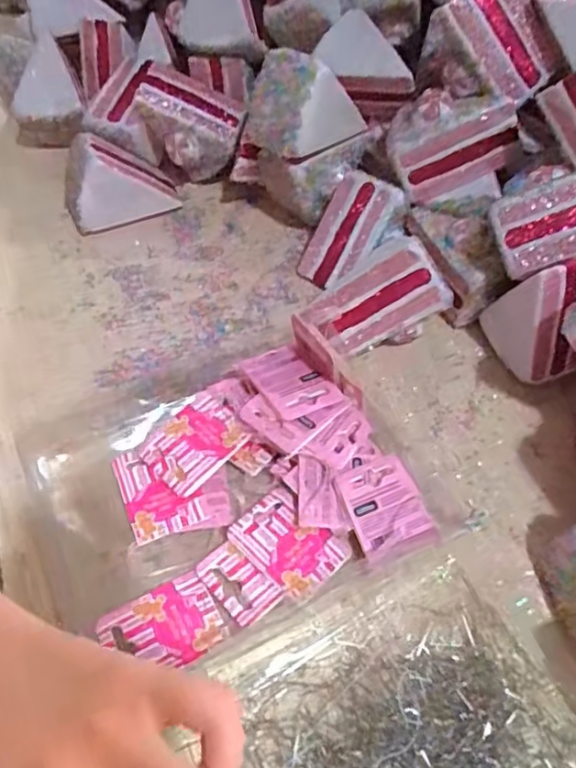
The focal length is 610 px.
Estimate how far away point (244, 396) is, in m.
0.345
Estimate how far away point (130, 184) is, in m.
0.474
